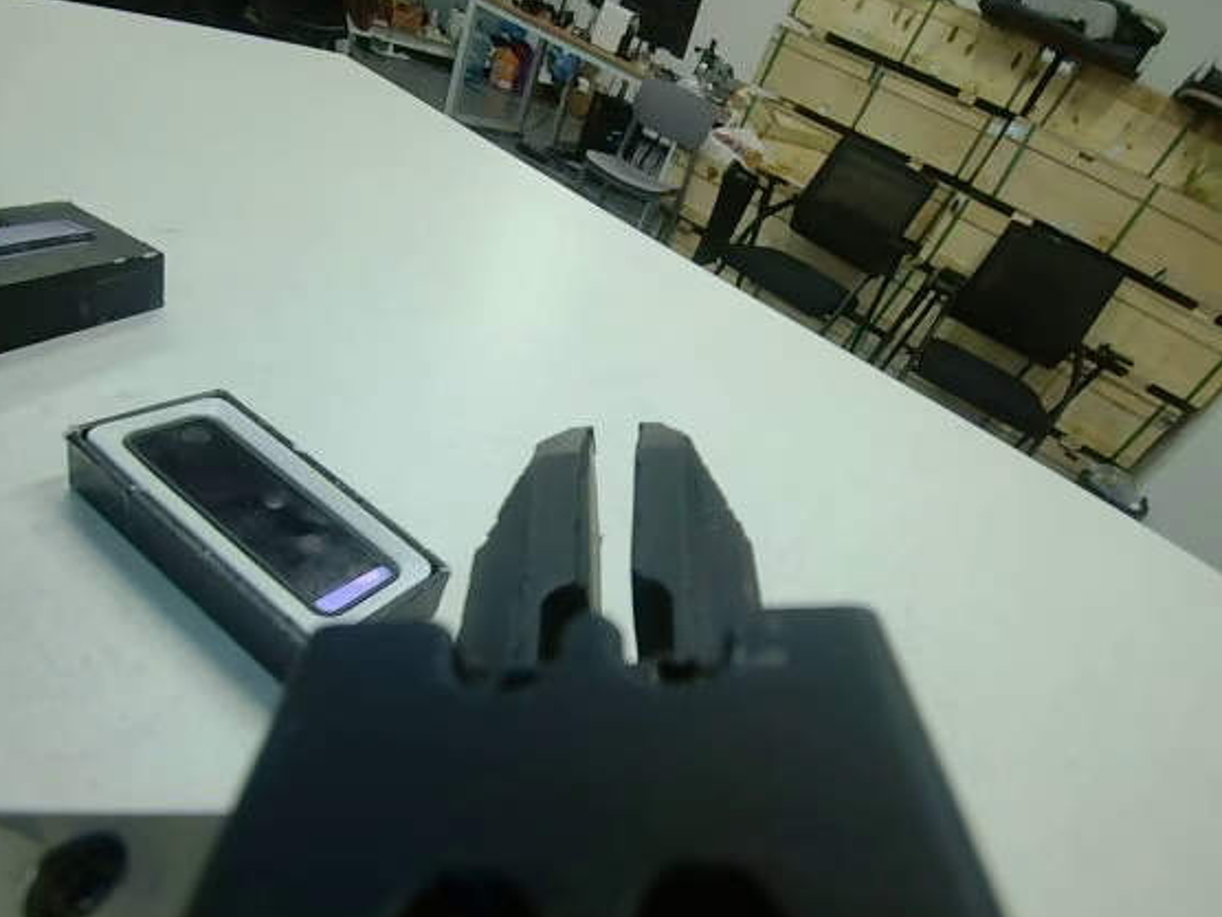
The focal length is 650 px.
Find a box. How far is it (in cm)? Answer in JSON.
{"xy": [247, 531], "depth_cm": 17.9}
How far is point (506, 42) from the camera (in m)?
4.602
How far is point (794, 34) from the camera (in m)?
2.723
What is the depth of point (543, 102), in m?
4.608
